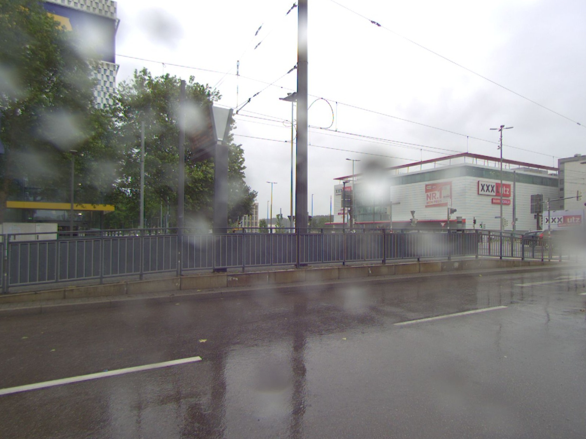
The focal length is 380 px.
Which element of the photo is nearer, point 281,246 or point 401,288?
point 281,246

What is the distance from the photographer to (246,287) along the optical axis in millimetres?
8004

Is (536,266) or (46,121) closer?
(536,266)

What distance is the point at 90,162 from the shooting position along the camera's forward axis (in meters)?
29.8

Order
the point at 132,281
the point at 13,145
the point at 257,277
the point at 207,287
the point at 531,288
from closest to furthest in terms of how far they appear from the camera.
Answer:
the point at 132,281 → the point at 207,287 → the point at 257,277 → the point at 531,288 → the point at 13,145

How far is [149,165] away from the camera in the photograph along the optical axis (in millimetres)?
35970

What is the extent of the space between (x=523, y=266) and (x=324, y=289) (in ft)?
28.3

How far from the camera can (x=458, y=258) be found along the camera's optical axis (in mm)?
12340

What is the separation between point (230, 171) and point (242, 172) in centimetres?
203

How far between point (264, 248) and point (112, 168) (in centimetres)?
3306

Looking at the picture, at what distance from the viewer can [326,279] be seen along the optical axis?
910cm

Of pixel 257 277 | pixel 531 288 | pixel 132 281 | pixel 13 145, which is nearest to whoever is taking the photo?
pixel 132 281

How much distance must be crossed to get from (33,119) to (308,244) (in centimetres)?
2796

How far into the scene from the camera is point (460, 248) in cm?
1268

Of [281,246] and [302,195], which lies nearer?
[281,246]

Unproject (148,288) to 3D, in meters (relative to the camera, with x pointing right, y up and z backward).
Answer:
(-2.78, -1.28, -7.34)

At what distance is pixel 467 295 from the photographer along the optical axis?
12656 mm

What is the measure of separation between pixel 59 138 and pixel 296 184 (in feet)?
93.2

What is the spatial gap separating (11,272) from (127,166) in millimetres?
30465

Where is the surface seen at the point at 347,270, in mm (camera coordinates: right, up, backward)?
(1402, -1269, -9939)

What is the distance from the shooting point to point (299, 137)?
9.92 meters

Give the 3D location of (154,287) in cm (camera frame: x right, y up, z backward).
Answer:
(-268, -126, -737)

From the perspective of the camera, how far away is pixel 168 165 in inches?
1371
